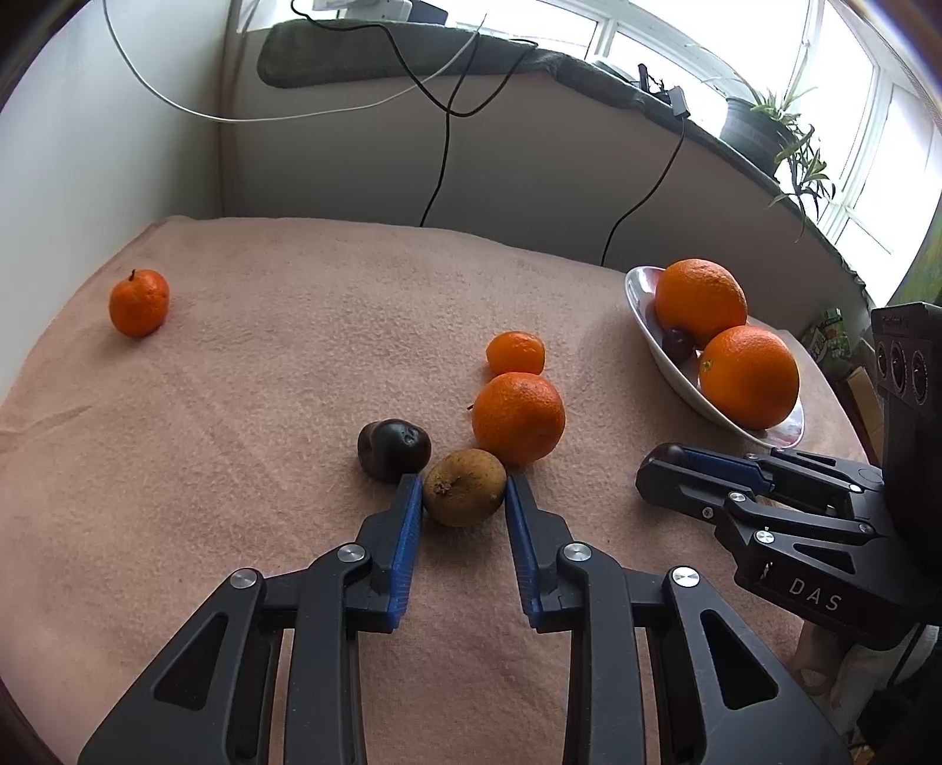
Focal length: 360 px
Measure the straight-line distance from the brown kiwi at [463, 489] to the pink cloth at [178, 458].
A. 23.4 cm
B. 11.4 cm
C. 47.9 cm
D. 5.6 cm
B
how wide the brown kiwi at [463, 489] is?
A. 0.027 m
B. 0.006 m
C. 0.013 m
A
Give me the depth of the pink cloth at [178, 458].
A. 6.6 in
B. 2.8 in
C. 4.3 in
C
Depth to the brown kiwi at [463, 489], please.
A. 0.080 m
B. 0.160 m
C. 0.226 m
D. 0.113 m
D
